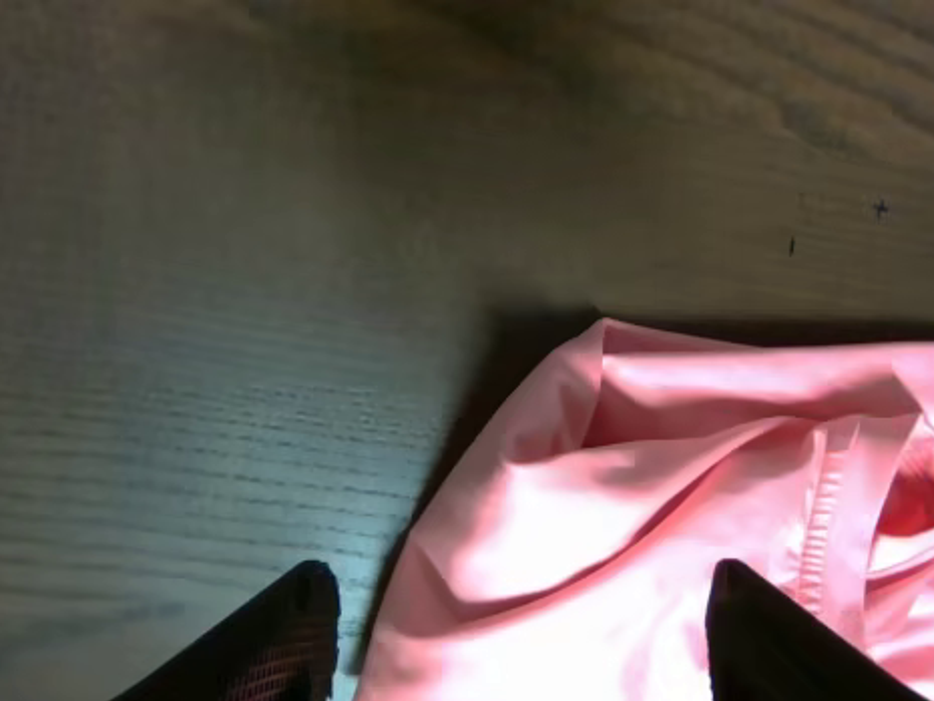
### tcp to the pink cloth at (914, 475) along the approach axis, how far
Close to 117 mm.

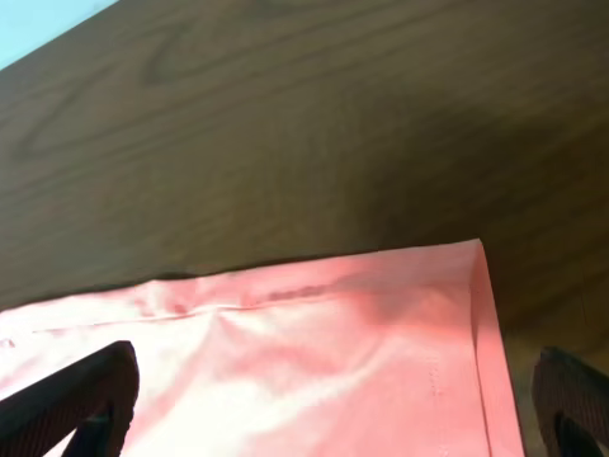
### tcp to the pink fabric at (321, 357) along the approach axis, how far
Close to 75 mm.

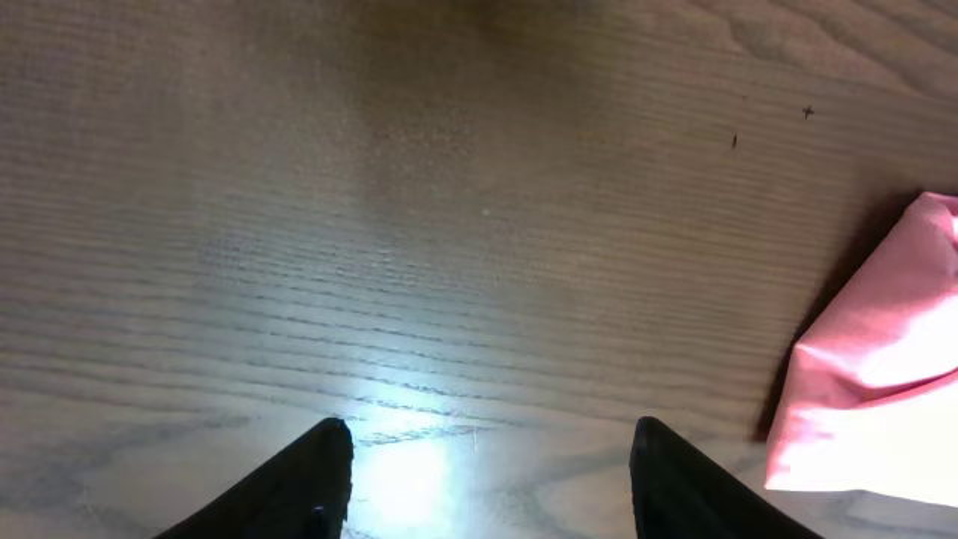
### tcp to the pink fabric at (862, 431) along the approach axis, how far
Close to 110 mm.

